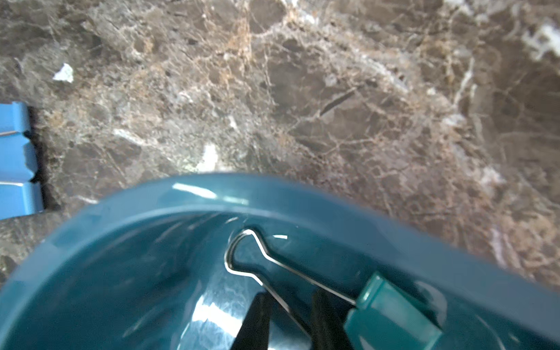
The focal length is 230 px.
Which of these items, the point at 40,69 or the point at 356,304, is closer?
the point at 356,304

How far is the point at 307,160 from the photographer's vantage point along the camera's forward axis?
3.96 inches

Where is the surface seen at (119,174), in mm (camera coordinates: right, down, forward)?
(-77, 0, 113)

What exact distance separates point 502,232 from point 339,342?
0.08 meters

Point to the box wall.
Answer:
[281, 188]

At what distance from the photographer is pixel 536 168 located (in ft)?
0.29

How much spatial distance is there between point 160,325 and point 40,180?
92 millimetres

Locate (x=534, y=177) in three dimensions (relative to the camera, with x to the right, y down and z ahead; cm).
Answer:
(10.0, 0.1, 8.8)

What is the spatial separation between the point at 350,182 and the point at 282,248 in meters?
0.04

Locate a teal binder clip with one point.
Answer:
(390, 323)

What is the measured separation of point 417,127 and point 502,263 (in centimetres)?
6.1

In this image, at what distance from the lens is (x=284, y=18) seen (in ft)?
0.33

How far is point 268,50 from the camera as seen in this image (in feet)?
0.34

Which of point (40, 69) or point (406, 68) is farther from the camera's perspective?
point (40, 69)

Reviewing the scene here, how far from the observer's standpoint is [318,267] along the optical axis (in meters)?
0.09

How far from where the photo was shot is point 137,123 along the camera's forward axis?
112 millimetres

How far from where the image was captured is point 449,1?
0.09m

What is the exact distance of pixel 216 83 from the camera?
0.349 feet
